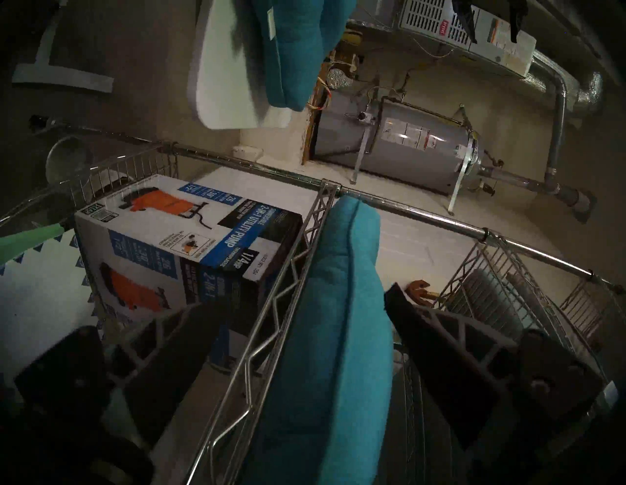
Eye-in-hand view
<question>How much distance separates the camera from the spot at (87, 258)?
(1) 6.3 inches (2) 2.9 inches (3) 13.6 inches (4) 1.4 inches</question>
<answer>3</answer>
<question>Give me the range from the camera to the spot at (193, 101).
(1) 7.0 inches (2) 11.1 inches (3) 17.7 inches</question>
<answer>2</answer>
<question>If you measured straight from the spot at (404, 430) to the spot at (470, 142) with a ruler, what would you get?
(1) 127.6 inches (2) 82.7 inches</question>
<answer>2</answer>
